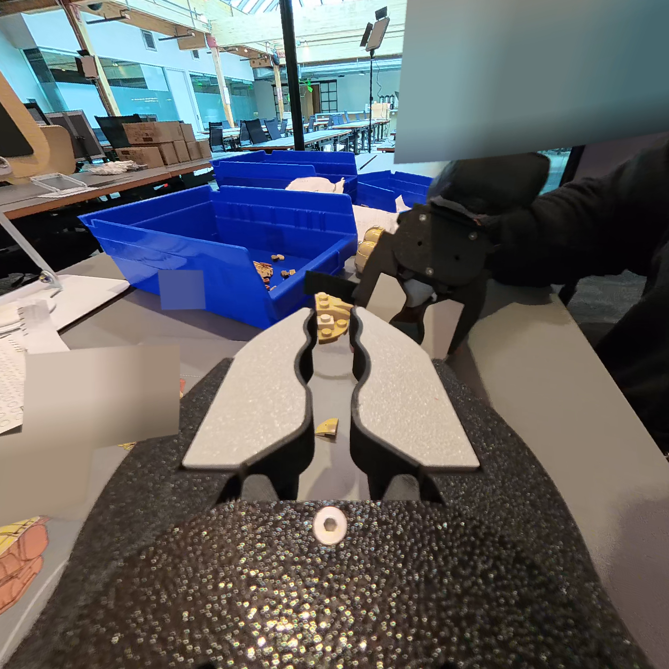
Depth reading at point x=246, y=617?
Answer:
Approximately 1.6 inches.
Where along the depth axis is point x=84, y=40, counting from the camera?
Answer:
Approximately 196.8 inches.
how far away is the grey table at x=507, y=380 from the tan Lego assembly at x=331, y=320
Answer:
Approximately 7.8 inches.
